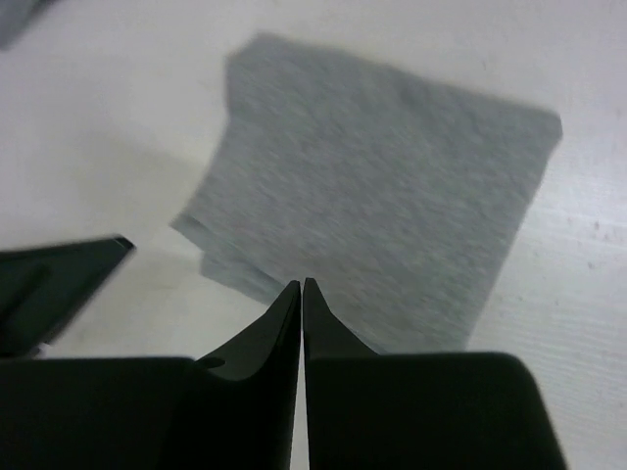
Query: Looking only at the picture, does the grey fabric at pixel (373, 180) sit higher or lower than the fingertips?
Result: Higher
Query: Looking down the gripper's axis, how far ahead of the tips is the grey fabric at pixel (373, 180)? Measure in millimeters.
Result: 117 millimeters
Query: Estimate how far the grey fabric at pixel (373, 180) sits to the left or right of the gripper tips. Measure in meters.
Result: Right: 0.045 meters
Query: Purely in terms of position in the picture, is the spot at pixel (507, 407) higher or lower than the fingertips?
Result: Lower
